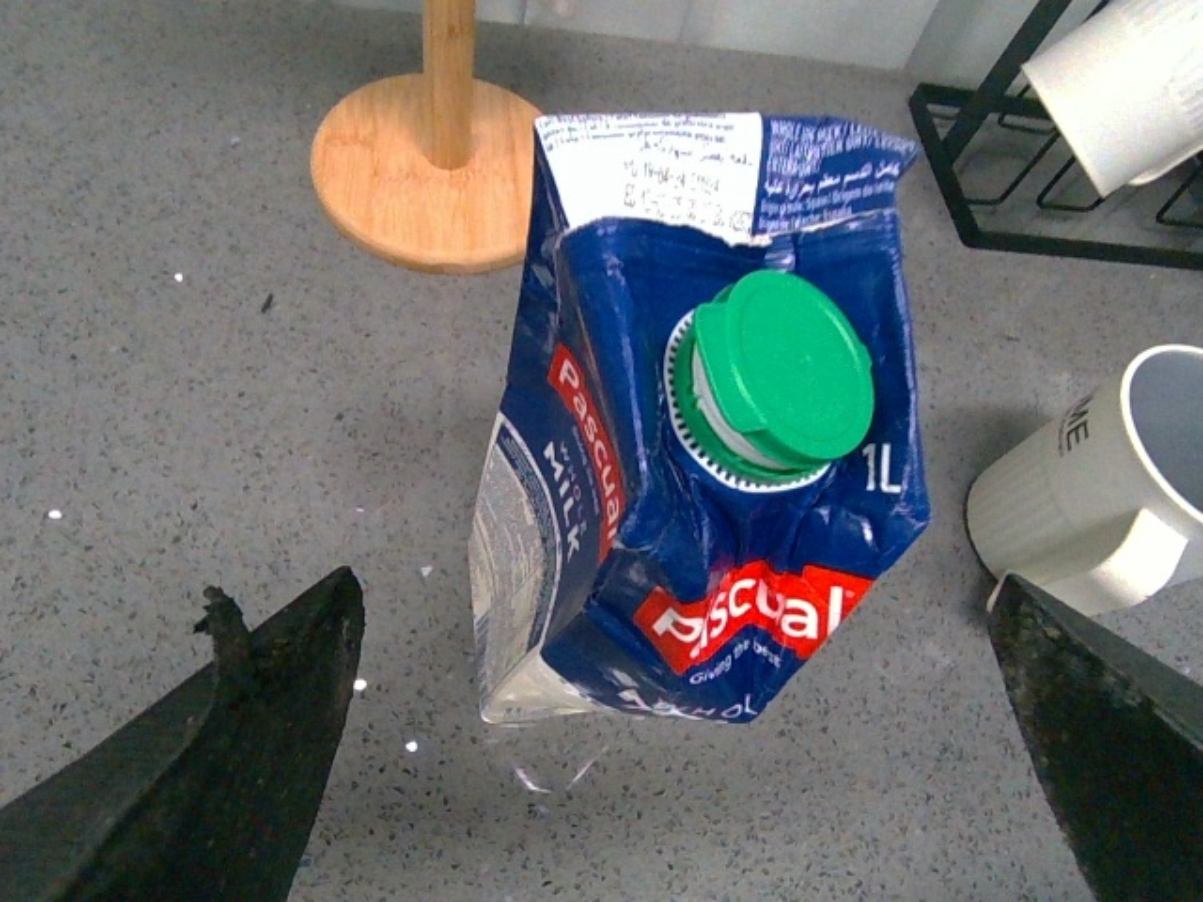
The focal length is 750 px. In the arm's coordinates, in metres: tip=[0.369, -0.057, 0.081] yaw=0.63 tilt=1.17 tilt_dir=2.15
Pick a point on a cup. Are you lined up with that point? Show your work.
Cup: pixel (1117, 83)
Where the gripper would land if it went straight down: (540, 850)
Error right in the image: about 0.235 m
Error up in the image: about 0.306 m
Image right, in the arm's axes = (cos(yaw), sin(yaw)) = (cos(0.63), sin(0.63)) = (0.808, 0.589)
Image up, in the arm's axes = (-sin(yaw), cos(yaw)) = (-0.589, 0.808)
Move = error right * image right + error up * image up = 0.235 * (0.808, 0.589) + 0.306 * (-0.589, 0.808) = (0.010, 0.386) m
Goal = tip + move = (0.369, -0.057) + (0.010, 0.386) = (0.379, 0.329) m
Distance to move = sqrt(0.010^2 + 0.386^2) = 0.386 m
Lined up (within 0.02 m)? 0.386 >= 0.02, so no
